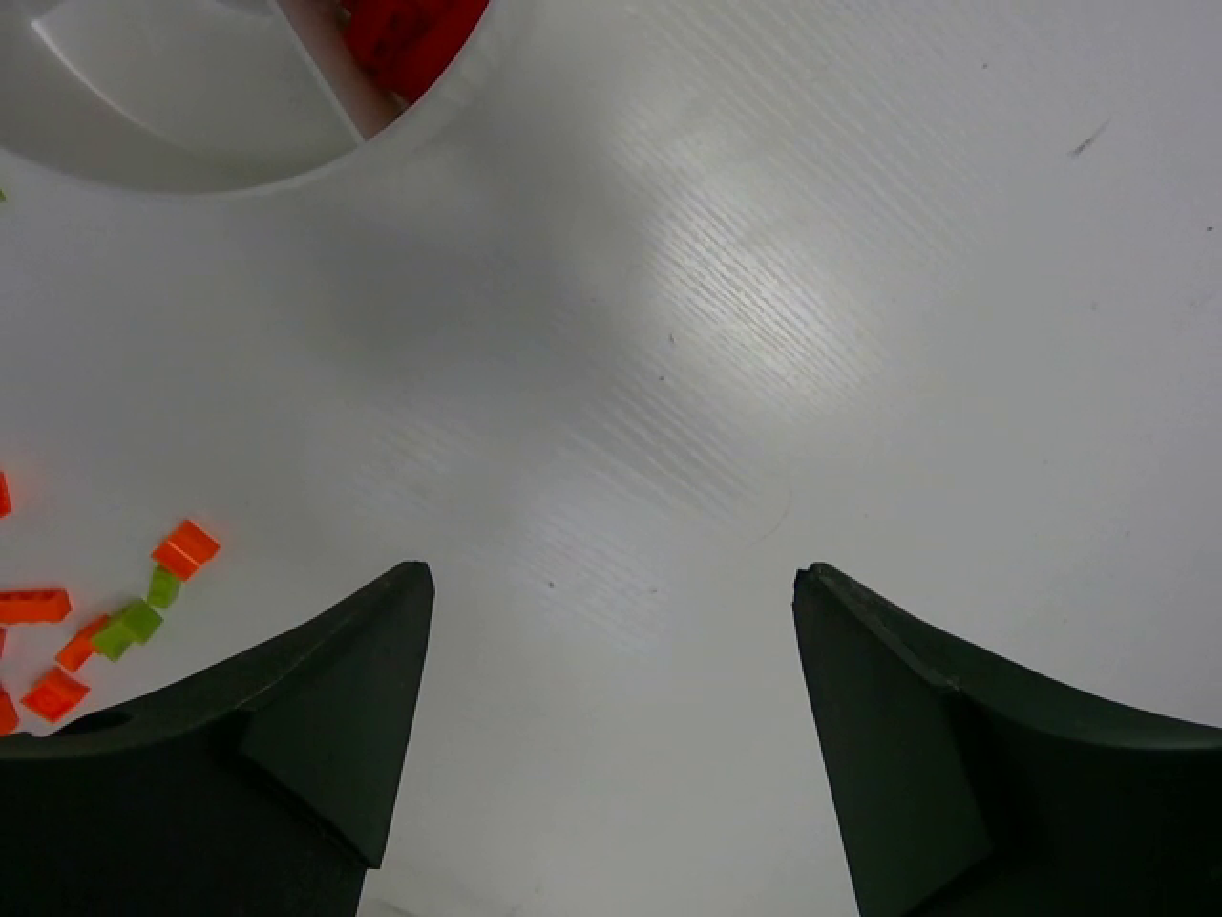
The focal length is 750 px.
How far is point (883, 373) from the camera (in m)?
0.276
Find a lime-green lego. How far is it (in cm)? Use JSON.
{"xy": [163, 587], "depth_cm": 27.7}
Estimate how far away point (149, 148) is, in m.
0.221
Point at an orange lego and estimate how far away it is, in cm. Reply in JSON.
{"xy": [188, 549], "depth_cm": 27.7}
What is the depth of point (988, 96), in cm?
24.1
